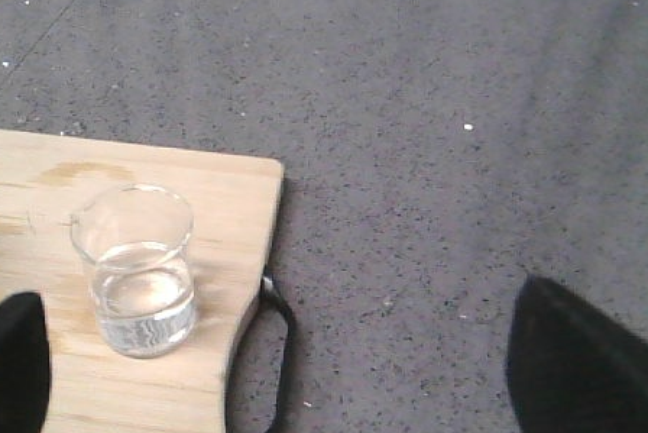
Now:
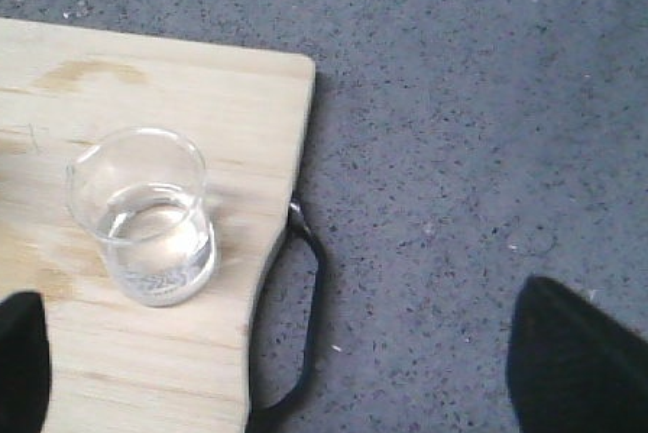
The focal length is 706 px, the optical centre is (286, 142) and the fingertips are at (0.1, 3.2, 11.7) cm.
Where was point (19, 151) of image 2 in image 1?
[16, 232]
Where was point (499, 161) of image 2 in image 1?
[446, 247]
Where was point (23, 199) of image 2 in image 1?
[17, 270]
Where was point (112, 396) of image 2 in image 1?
out of view
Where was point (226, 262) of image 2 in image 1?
[204, 322]
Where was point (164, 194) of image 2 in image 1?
[155, 251]
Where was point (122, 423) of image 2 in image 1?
out of view
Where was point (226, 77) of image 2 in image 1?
[205, 175]
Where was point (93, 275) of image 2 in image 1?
[80, 333]
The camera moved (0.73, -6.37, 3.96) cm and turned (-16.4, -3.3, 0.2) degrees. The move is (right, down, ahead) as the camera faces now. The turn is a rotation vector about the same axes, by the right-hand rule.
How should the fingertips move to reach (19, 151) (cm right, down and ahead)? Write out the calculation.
In image 1: (16, 232)
Lens distortion: small
Without the rotation = (16, 232) rotated by (16.4, 3.3, -0.2) degrees = (61, 30)
Parallax in y = 30 - 151 = -121 px
Pixels from centre = 30 - 142 = -112 px
Depth = (focal length * move down - pixels from centre * move ahead) / parallax = (706 * (-6.37) - (-112) * 3.96) / (-121) = (-4497.22 - (-443.52)) / (-121) = -4053.7 / (-121) = 33.5 cm
Right of the camera = (x - centre x) * depth / focal length = (19 - 286) * 33.5 / 706 = -12.7 cm
Down from the camera = (y - centre y) * depth / focal length = (151 - 142) * 33.5 / 706 = 0.4 cm
From the fingertips = (right, down, depth) - fingertips = (-12.7, 0.4, 33.5) - (0.1, 3.2, 11.7) = (-12.8, -2.8, 21.8) cm
Between the fingers? no
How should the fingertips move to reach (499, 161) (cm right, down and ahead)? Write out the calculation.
In image 1: (446, 247)
Lens distortion: small
Without the rotation = (446, 247) rotated by (16.4, 3.3, -0.2) degrees = (489, 43)
Parallax in y = 43 - 161 = -118 px
Pixels from centre = 43 - 142 = -99 px
Depth = (focal length * move down - pixels from centre * move ahead) / parallax = (706 * (-6.37) - (-99) * 3.96) / (-118) = (-4497.22 - (-392.04)) / (-118) = -4105.18 / (-118) = 34.8 cm
Right of the camera = (x - centre x) * depth / focal length = (499 - 286) * 34.8 / 706 = 10.5 cm
Down from the camera = (y - centre y) * depth / focal length = (161 - 142) * 34.8 / 706 = 0.9 cm
From the fingertips = (right, down, depth) - fingertips = (10.5, 0.9, 34.8) - (0.1, 3.2, 11.7) = (10.4, -2.3, 23.1) cm
Between the fingers? no
